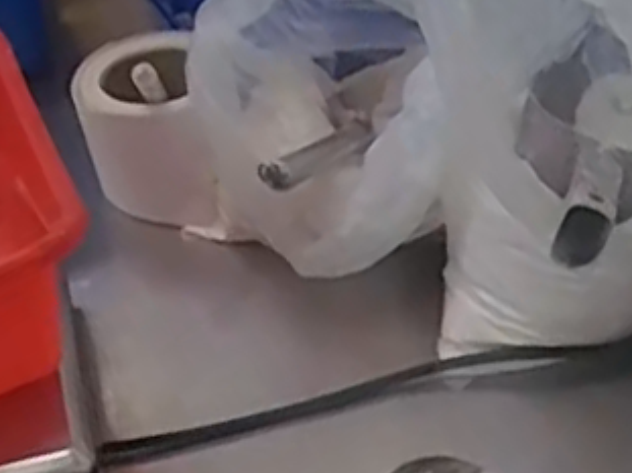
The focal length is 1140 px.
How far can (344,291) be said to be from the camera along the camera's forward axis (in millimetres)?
713

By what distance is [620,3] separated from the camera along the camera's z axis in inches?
21.23

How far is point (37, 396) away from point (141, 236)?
0.826 feet

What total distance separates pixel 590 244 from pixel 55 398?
276 mm

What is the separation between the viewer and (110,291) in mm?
775

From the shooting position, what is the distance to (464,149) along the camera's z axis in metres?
0.642

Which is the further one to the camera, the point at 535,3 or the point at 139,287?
the point at 139,287

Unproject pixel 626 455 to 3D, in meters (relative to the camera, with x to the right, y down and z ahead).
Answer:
(0.176, 0.124, 0.650)

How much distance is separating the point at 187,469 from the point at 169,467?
1.1cm

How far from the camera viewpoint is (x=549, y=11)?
65.9 centimetres

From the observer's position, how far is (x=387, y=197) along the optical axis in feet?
2.181

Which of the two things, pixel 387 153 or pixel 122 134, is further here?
pixel 122 134

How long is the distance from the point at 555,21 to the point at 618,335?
0.618 feet

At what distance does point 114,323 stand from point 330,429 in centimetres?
17.1

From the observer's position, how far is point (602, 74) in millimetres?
735

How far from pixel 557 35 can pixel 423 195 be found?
13.0 centimetres

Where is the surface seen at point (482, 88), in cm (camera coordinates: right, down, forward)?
(9.1, -8.1, 61.9)

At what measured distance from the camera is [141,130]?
781 mm

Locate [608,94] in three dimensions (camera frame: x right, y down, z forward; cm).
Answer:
(18.6, -9.0, 72.3)

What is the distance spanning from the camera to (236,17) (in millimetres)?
739
